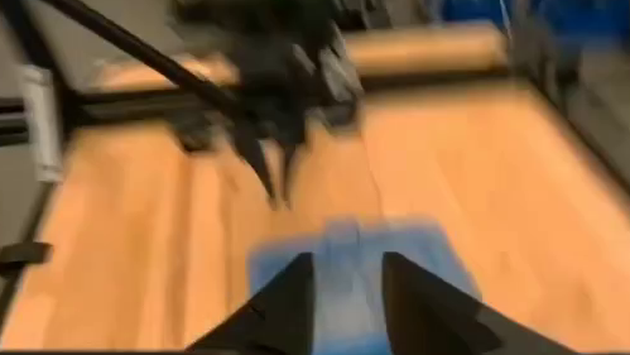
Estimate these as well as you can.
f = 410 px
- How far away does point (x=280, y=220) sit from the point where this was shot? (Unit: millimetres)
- approx. 483 millimetres
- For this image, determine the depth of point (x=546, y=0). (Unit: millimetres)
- approx. 2208 millimetres
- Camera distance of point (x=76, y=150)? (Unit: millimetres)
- approx. 566 millimetres
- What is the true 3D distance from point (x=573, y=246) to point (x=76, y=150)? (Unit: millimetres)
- approx. 641 millimetres
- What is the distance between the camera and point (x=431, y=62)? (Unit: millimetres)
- approx. 682 millimetres
